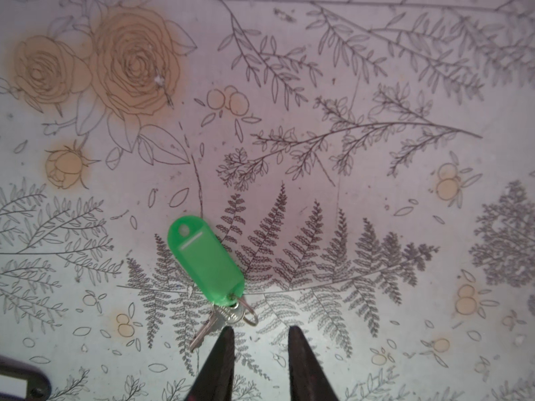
If a tool must reach the green-tagged key seen at (205,258) from the side not facing the black-rimmed key seen at (2,380), is that left or right, from the camera's view?
=> Right.
Would denying that the green-tagged key seen at (205,258) is to the right of the black-rimmed key seen at (2,380) be a mistake?
=> Yes.
